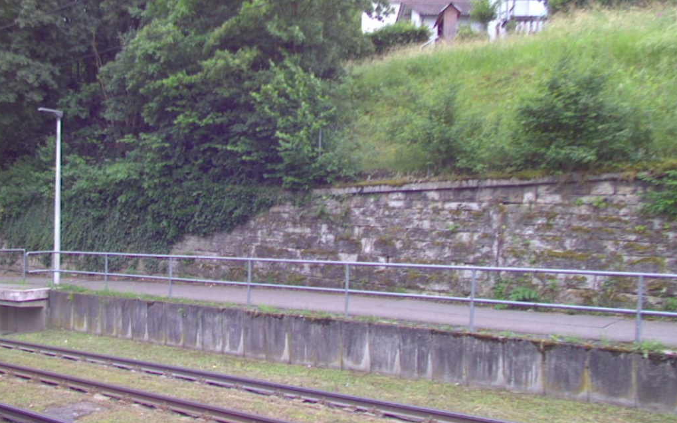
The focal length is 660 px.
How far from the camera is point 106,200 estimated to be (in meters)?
17.9

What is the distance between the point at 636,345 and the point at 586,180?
3927 mm

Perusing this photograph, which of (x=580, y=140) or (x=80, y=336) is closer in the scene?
(x=580, y=140)

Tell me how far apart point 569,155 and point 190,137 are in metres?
8.64

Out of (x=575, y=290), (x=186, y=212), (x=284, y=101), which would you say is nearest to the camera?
(x=575, y=290)

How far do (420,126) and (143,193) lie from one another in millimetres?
7795

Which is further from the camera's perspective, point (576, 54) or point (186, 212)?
point (186, 212)

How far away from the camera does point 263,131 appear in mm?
15136

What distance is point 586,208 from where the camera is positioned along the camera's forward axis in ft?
38.9

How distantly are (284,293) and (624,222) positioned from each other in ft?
20.5

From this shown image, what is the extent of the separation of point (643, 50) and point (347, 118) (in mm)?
6329

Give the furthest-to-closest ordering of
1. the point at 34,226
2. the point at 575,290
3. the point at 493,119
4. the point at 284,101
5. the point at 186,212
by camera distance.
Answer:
the point at 34,226 > the point at 186,212 > the point at 284,101 > the point at 493,119 > the point at 575,290

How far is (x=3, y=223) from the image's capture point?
20545 millimetres

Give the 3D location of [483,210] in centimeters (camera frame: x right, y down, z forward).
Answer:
(254, -2, 1267)

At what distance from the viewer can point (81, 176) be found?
19292 millimetres

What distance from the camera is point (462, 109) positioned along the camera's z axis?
13299mm

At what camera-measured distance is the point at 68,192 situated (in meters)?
18.5

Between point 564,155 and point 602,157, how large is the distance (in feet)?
1.82

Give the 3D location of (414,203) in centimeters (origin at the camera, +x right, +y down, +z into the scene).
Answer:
(141, -15, 1341)

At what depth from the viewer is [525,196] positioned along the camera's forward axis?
12.3 meters

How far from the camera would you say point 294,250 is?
1470 cm

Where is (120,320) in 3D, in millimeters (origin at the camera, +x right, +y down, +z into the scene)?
(-4542, 2222, 13286)

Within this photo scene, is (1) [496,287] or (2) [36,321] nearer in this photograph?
(1) [496,287]
